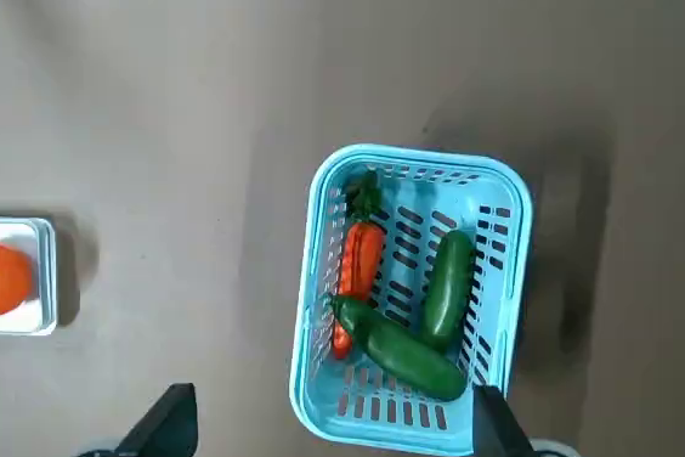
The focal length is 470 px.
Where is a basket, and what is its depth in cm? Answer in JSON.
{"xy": [346, 401], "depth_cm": 48.7}
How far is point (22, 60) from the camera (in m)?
0.586
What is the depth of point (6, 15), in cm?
58.3
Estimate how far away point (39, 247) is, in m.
0.563
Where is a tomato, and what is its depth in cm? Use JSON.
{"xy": [1, 268], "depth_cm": 51.7}
